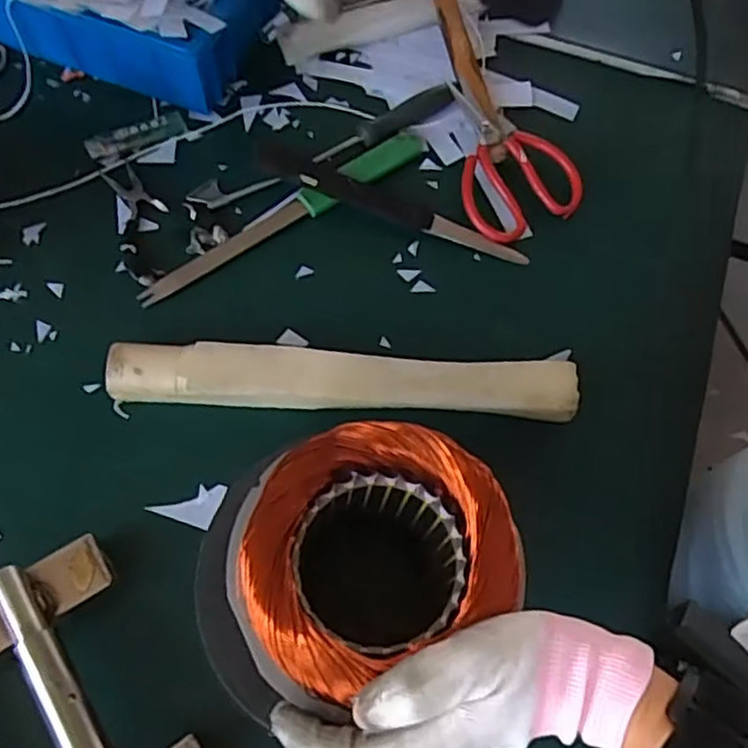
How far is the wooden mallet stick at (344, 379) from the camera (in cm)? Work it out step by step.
Edge pixels: (105, 371), (577, 388)
Real span ≈ 34.2 cm
Apparent span = √((577 − 105)² + (388 − 371)²) = 472 px
Focal length ≈ 690 px
Distance from the camera = focal length × real span / apparent span = 690 × 34.2 / 472 = 50.0 cm
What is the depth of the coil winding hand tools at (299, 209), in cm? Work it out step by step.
Edge pixels: (140, 302), (420, 137)
Real span ≈ 26.6 cm
Apparent span = √((420 − 140)² + (302 − 137)²) = 325 px
Distance from the camera = focal length × real span / apparent span = 690 × 26.6 / 325 = 56.5 cm
